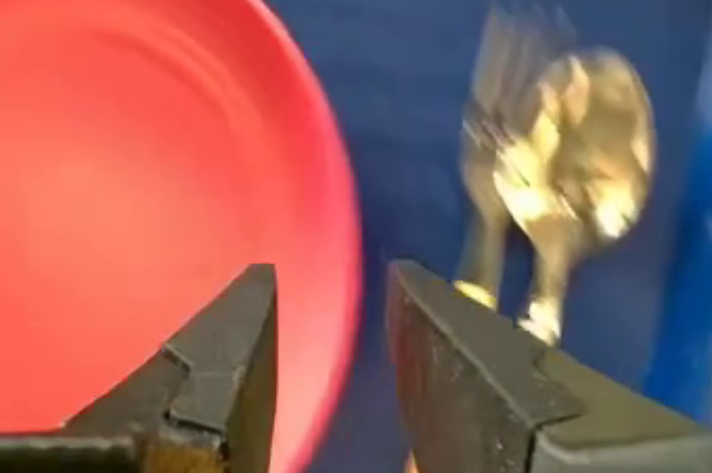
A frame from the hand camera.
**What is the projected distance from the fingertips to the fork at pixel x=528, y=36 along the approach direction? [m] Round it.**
~0.13 m

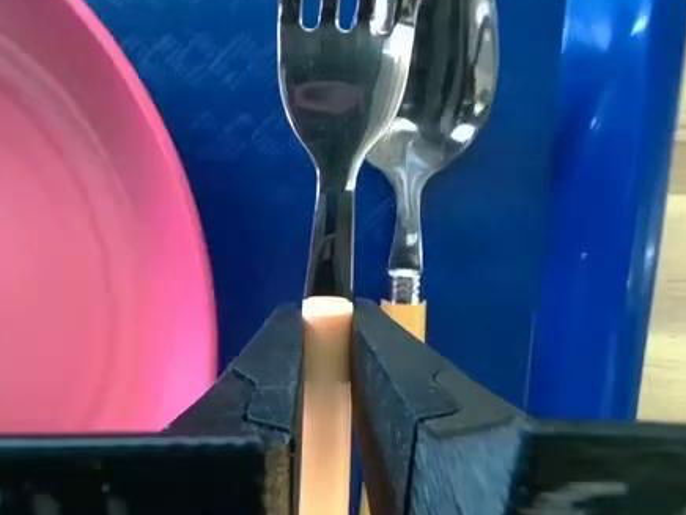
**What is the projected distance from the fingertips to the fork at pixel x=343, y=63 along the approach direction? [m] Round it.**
~0.03 m

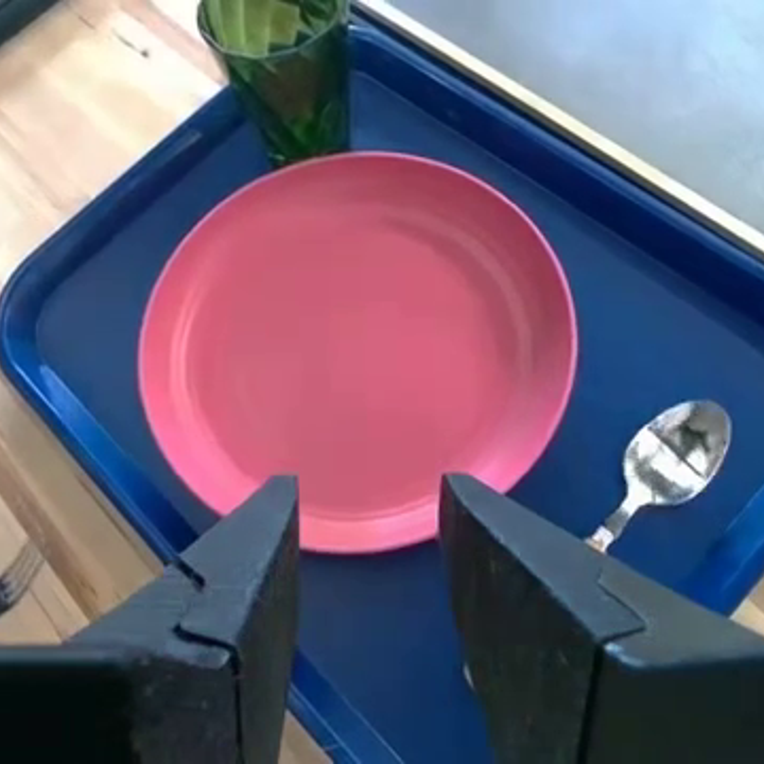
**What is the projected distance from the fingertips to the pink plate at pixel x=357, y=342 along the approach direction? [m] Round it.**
~0.31 m

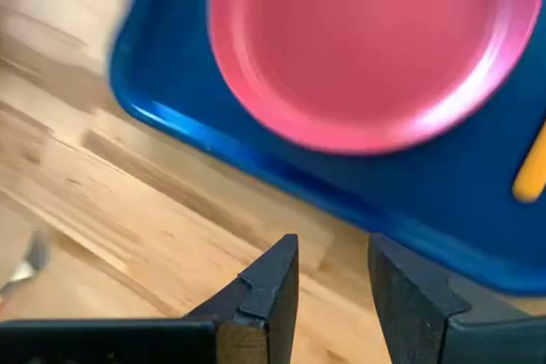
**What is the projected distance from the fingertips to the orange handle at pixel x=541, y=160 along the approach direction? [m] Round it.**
~0.15 m

